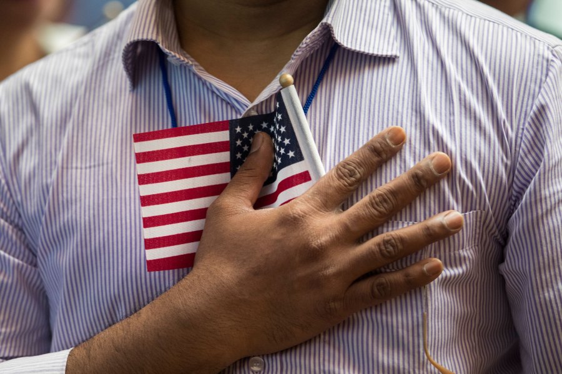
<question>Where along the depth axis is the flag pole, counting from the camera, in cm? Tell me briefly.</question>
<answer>Depth: 59.2 cm.</answer>
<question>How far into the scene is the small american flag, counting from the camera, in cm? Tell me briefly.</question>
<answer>Estimated at 62.6 cm.</answer>
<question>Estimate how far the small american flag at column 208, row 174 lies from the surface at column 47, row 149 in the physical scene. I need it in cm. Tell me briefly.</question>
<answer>Best guess: 12.3 cm.</answer>
